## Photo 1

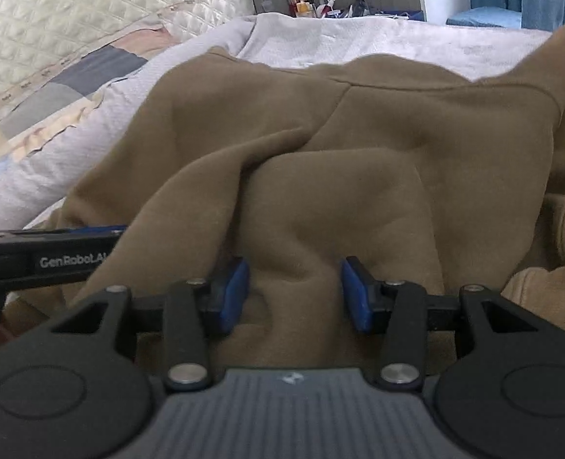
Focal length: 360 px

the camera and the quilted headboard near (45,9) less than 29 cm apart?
No
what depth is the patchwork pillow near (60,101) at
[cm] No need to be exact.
Roughly 61 cm from the viewpoint.
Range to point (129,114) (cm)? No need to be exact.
Maybe 49 cm.
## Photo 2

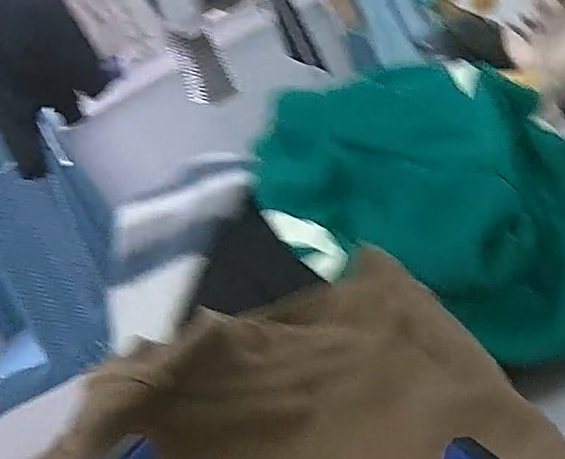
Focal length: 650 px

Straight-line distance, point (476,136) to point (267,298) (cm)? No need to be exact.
Approximately 21 cm.
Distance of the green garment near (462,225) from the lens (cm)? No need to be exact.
The depth is 47 cm.
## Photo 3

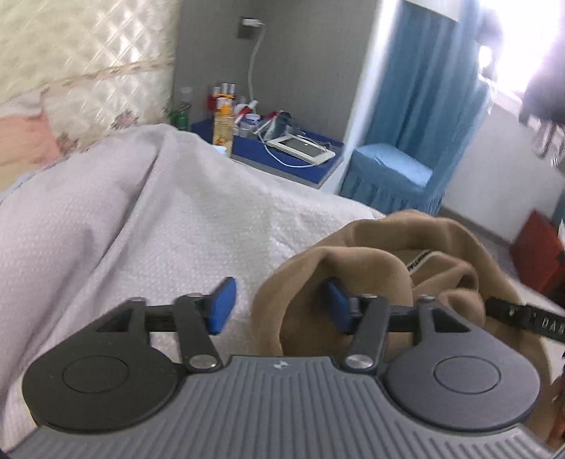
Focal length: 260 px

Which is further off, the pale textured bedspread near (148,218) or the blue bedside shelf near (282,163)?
The blue bedside shelf.
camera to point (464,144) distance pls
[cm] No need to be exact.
84 cm.
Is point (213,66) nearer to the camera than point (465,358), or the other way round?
Point (465,358) is closer.
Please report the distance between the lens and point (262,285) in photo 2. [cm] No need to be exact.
53 cm from the camera.
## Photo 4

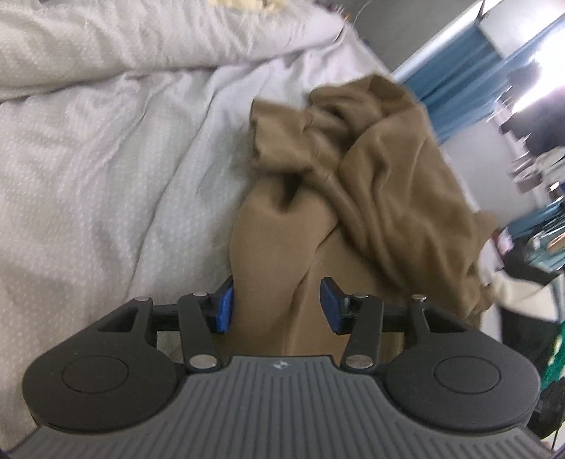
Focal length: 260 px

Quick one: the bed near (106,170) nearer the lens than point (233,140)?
Yes
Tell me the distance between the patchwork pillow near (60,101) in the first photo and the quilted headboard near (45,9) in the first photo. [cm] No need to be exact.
It comes to 30 cm.
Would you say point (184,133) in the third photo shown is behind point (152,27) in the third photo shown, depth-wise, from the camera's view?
No
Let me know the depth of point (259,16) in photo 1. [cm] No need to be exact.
About 76 cm from the camera.
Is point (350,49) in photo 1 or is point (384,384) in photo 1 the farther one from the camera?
Probably point (350,49) in photo 1.
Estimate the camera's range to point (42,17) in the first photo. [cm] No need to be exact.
It's 63 cm away.
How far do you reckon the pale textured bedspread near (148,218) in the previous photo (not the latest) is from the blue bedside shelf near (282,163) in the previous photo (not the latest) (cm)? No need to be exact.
Straight line: 52 cm.
